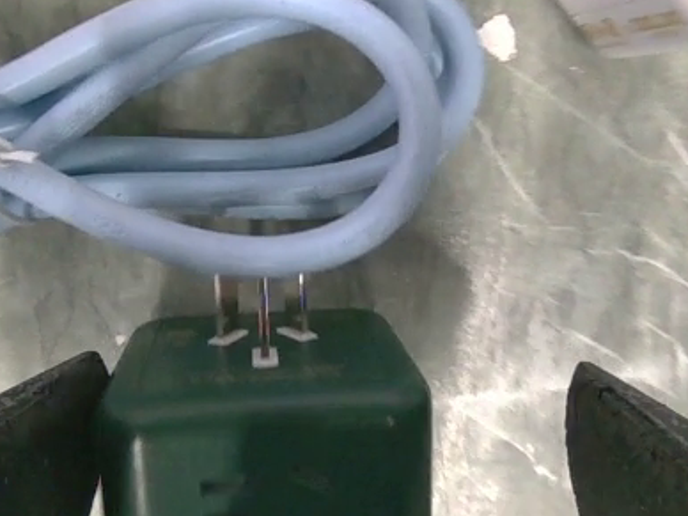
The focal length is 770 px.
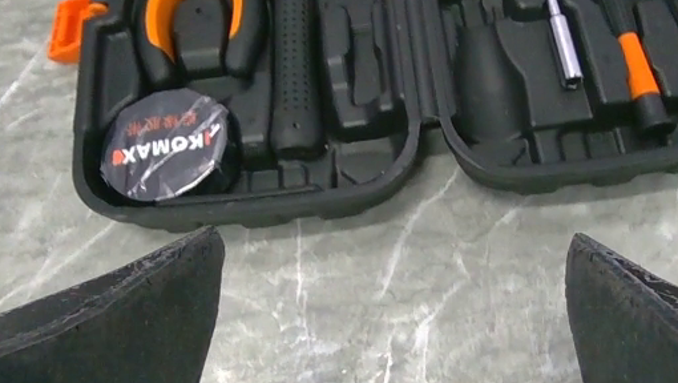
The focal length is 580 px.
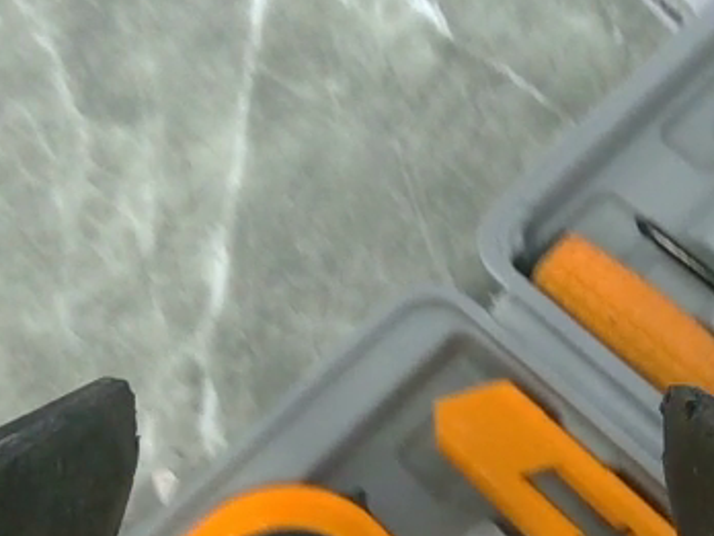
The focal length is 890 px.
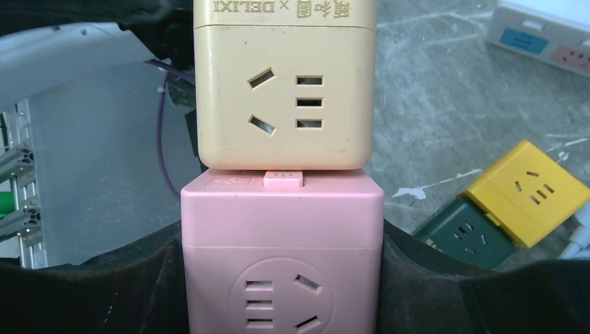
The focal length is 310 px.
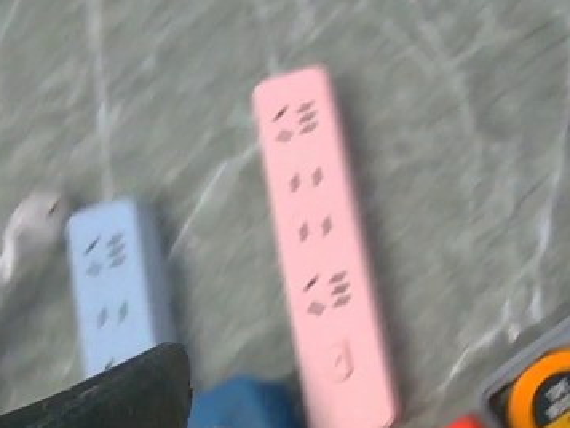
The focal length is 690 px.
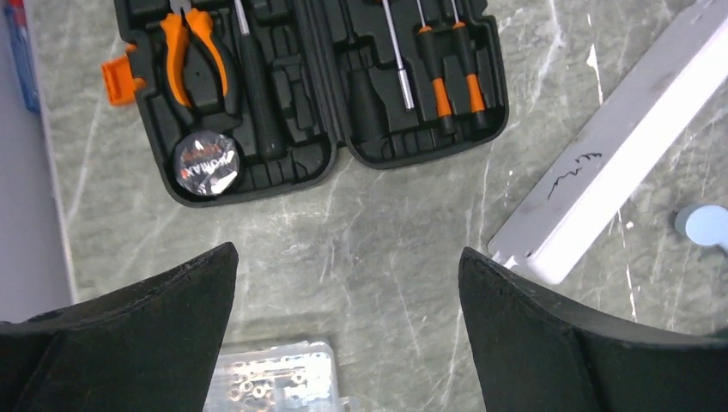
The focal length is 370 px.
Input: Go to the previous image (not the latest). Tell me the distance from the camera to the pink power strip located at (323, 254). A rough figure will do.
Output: 37 cm or so.
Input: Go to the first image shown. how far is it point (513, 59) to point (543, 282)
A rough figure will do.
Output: About 5 cm, straight-line.
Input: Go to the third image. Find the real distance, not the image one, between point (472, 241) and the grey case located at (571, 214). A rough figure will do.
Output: Straight line: 3 cm.
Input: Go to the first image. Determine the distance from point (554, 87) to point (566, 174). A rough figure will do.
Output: It comes to 2 cm.
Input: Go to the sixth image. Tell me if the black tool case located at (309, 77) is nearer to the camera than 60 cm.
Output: Yep.
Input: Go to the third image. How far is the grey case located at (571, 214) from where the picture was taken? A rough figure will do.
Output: Maybe 23 cm.
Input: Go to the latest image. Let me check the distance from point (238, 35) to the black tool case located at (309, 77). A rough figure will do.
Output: About 7 cm, straight-line.
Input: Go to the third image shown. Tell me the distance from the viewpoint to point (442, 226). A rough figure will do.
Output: 25 cm.
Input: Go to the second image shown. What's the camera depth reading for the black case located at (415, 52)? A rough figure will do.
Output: 25 cm.
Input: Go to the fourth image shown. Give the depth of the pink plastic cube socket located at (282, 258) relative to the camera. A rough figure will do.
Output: That's 9 cm.
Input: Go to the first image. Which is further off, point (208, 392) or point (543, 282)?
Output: Point (543, 282) is the more distant one.
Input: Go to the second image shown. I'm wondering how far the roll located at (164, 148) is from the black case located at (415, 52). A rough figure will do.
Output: I get 11 cm.
